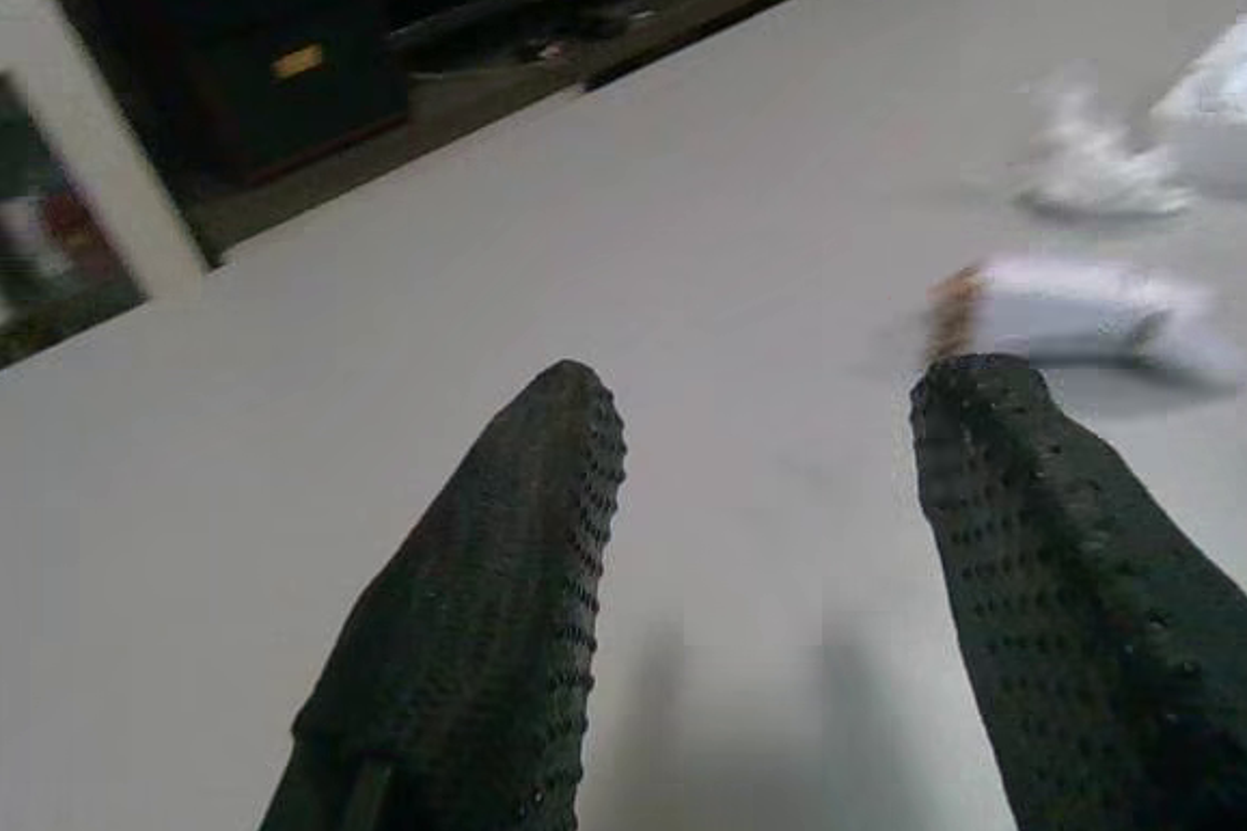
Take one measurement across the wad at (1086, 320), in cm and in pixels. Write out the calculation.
Physical span ≈ 3.4 cm
Endpoints: (1082, 365), (1092, 262)
Span in pixels = sqrt((1092 - 1082)^2 + (365 - 262)^2) = 103 px
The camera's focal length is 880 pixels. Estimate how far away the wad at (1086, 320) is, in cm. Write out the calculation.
Distance = focal length * physical span / span in pixels = 880 * 3.4 / 103 = 29.0 cm
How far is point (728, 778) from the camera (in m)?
0.204
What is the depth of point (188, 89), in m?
0.853
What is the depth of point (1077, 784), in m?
0.066
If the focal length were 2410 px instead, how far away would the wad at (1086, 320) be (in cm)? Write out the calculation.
Distance = focal length * physical span / span in pixels = 2410 * 3.4 / 103 = 79.6 cm
